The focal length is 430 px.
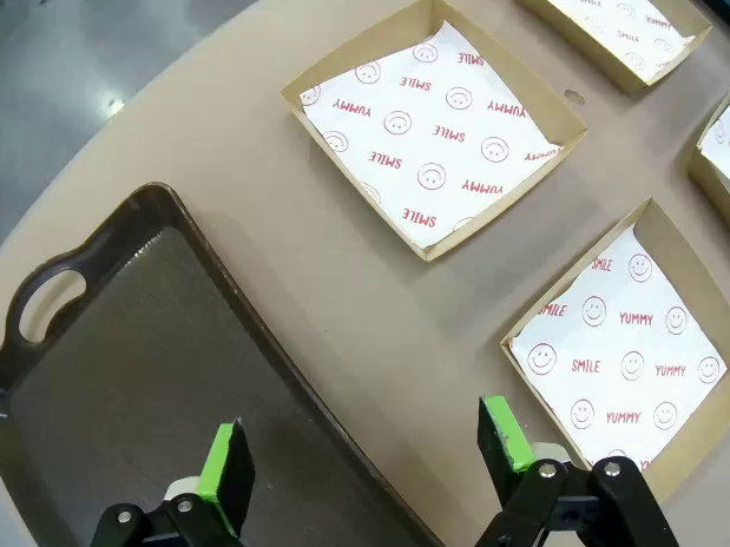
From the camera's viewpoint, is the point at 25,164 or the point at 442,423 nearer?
the point at 442,423

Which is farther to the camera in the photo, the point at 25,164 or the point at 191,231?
the point at 25,164

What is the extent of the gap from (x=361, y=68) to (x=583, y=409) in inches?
10.31

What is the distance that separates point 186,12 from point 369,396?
128.5 centimetres

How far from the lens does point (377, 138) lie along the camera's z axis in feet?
0.858

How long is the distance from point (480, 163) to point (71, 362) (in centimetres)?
31.9

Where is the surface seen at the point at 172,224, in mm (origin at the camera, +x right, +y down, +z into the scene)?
(-130, -33, 267)

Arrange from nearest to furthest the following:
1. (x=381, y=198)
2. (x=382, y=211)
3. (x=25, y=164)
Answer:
(x=382, y=211) < (x=381, y=198) < (x=25, y=164)

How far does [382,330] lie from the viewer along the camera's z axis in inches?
9.59

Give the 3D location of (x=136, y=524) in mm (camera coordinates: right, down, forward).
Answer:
(-53, 58, 76)

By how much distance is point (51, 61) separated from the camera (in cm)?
109.9

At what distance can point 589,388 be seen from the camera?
0.225m

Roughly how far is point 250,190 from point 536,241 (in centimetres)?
18.2

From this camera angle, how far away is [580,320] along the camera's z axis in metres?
0.232

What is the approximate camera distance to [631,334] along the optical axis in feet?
0.744

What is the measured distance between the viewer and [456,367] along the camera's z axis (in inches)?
9.28

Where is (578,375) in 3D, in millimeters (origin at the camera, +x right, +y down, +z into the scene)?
(127, 60, 227)

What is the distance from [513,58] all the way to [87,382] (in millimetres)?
366

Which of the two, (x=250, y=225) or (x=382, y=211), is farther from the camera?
(x=250, y=225)

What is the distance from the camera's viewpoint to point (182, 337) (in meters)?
0.251

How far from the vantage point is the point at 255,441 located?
0.235 m

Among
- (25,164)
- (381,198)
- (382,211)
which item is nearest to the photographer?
(382,211)

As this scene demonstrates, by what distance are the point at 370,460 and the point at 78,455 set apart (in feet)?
0.721
